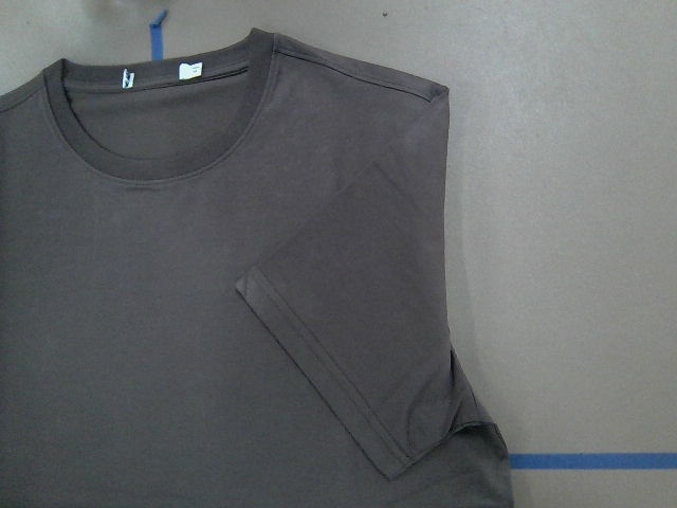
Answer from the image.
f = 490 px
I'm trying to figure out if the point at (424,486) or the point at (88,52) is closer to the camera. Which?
the point at (424,486)
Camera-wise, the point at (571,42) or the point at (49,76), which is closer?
the point at (571,42)
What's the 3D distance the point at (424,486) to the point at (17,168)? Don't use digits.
forty-one centimetres
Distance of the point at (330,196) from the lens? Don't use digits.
thirty-six centimetres
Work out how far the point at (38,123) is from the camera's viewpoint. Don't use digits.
forty-one centimetres
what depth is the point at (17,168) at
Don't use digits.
forty-one centimetres
